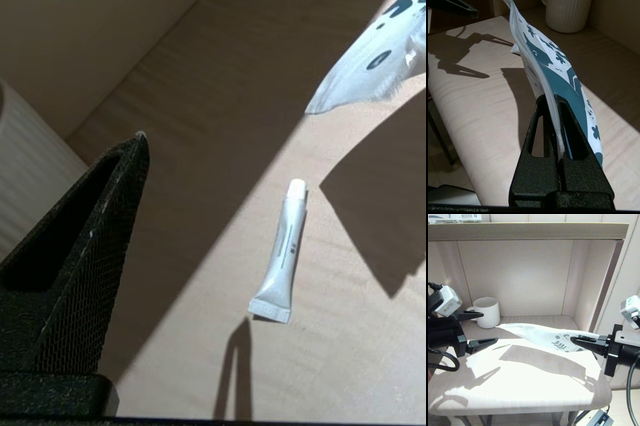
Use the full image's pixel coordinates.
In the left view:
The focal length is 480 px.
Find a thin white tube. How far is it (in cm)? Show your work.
Location: (280, 253)
Endpoints: (267, 320), (300, 179)
Size in the image = √((300 − 267)² + (320 − 179)²) = 145 px
Real size ≈ 7.9 cm
Depth = focal length × real size ÷ size in the image = 480 × 7.9 ÷ 145 = 26.2 cm
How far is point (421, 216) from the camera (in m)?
0.241
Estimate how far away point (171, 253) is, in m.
0.259
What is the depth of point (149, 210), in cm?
27.8
